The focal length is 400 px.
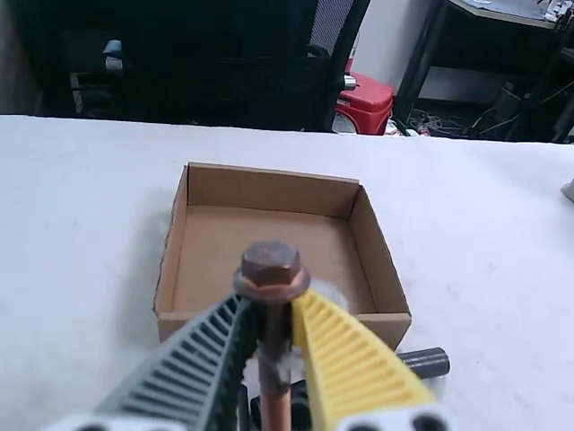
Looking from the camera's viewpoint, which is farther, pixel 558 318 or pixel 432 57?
pixel 432 57

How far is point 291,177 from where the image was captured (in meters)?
0.35

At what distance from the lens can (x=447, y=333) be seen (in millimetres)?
304

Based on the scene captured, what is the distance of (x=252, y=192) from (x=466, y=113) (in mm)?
2071

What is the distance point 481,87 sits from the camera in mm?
2065

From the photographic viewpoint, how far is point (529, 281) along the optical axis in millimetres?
363

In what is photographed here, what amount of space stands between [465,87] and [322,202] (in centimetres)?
200.5

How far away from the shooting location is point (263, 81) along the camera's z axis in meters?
0.78

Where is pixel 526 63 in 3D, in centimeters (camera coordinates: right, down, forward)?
(113.7, -72.7, 193.2)

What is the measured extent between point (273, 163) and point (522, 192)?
29.5 centimetres

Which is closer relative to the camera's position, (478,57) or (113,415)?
(113,415)

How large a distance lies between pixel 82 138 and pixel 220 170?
0.550 ft

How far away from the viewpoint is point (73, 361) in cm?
24.1

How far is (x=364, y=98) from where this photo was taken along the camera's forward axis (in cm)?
141.1

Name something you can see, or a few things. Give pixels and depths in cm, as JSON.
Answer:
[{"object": "coppery hex-head metal bolt", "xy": [271, 270], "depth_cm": 11.1}]

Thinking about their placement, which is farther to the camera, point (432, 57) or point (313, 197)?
point (432, 57)

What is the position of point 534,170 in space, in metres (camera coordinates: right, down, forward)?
(0.317, -0.059, 0.523)

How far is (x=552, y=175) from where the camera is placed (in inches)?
20.56
